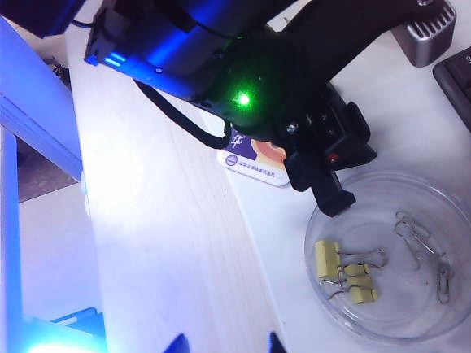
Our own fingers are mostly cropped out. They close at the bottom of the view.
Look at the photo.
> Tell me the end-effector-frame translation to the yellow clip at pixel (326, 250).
Right by 0.050 metres; down by 0.091 metres; forward by 0.144 metres.
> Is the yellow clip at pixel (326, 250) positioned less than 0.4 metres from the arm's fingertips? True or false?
True.
